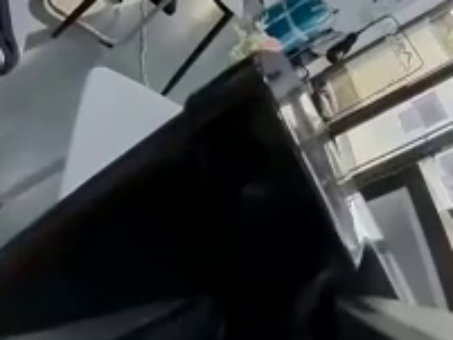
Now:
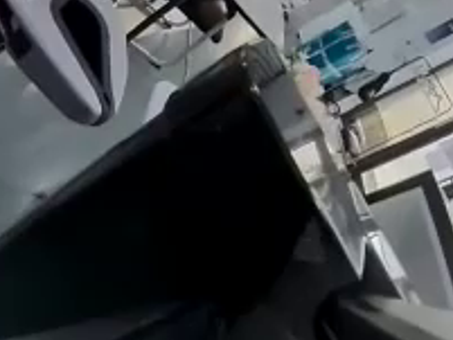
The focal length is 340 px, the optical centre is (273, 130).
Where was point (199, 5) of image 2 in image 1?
out of view
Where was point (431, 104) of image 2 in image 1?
[401, 62]
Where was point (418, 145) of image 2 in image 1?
[390, 104]
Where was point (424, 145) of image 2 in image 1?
[397, 104]
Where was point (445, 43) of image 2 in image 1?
[412, 0]
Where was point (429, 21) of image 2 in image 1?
out of view
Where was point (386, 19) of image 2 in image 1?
out of view
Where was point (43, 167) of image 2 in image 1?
out of view
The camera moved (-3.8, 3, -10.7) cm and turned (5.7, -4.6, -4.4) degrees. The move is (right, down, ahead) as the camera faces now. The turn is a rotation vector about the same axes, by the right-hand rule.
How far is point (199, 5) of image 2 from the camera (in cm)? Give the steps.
In image 1: out of view, so can't triangulate
Estimated depth ≈ 182.9 cm
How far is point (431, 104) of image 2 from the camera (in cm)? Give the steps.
In image 1: (401, 62)
Lens distortion: too large to triangulate
Estimated depth ≈ 417.9 cm
